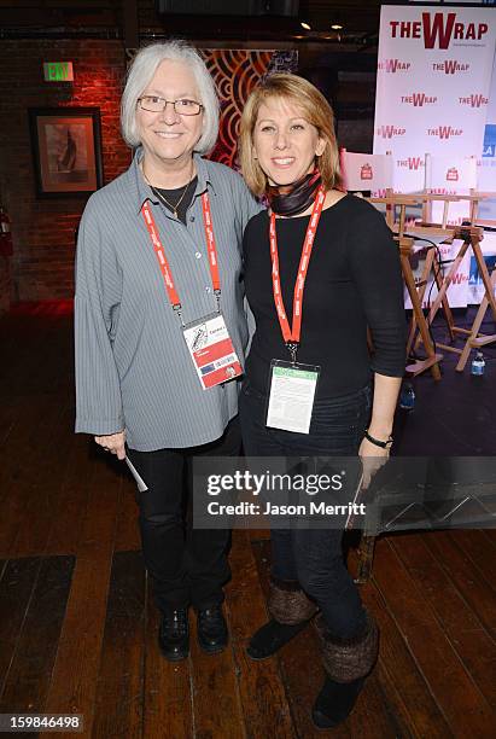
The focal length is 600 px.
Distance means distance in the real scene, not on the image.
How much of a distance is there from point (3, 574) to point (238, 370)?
1.34 m

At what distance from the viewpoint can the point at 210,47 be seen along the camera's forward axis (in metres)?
6.61

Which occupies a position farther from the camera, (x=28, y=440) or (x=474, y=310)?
(x=474, y=310)

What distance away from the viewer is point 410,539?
7.90ft

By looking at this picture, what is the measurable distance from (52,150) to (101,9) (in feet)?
4.91

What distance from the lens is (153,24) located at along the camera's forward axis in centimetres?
691

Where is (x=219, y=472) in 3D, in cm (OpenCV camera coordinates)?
(-9, 31, 179)

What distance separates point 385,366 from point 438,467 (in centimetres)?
148

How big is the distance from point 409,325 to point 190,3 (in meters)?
2.83

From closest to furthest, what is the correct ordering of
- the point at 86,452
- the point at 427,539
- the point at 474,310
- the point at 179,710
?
1. the point at 179,710
2. the point at 427,539
3. the point at 86,452
4. the point at 474,310

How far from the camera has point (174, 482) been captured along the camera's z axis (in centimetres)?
170

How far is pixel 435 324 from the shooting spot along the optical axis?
5188 mm

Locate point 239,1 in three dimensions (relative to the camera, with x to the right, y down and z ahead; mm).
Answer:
(-56, -2441, 3963)

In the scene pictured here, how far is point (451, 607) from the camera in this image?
6.67 ft

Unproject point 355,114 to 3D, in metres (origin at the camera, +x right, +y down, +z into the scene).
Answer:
(1.48, -3.51, 8.20)

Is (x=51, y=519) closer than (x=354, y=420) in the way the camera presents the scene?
No

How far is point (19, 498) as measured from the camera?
2.79m

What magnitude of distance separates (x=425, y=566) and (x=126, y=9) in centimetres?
504

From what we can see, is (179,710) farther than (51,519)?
No

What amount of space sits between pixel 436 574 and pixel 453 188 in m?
3.48

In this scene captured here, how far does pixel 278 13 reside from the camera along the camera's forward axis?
404 cm

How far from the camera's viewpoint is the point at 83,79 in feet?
21.1

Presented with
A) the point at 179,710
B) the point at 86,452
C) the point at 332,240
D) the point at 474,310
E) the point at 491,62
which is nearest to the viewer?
the point at 332,240
